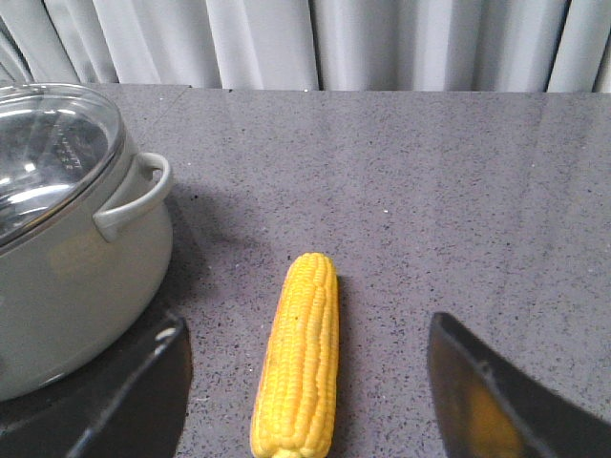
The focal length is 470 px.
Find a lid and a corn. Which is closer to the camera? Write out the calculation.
Lid: at (60, 129), depth ≈ 41.5 cm
Corn: at (293, 415), depth ≈ 26.5 cm
Compare the depths: 26.5 < 41.5
Closer: corn
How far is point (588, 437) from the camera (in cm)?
6.5
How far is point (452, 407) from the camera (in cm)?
9.8
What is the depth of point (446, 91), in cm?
62.9
